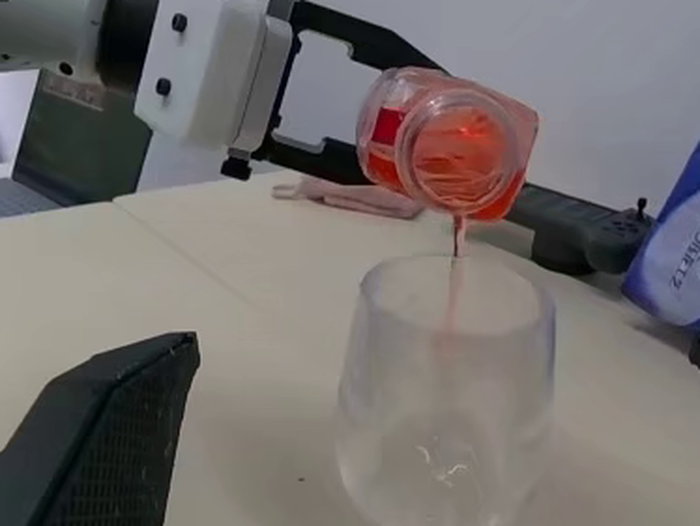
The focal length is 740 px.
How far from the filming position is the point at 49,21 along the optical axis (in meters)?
0.28

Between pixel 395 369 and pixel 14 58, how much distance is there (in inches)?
7.70

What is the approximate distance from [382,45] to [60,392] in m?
0.25

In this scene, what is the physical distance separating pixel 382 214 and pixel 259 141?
1.863 feet

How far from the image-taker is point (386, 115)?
0.27 meters

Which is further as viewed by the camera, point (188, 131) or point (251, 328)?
point (251, 328)

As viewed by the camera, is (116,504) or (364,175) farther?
(364,175)

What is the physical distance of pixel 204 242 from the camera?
2.357 ft

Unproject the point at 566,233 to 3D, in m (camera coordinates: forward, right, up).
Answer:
(0.679, 0.200, 0.027)

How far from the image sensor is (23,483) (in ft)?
0.21

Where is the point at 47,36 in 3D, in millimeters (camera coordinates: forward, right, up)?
(285, -115, 86)

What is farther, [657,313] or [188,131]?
[657,313]

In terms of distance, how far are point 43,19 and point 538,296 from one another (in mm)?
209

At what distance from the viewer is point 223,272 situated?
65.2 cm

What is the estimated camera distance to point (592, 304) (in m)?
0.66

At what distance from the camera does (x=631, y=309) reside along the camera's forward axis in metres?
0.65

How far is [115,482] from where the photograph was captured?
0.241ft

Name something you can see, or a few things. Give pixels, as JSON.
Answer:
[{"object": "drink", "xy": [453, 251]}]
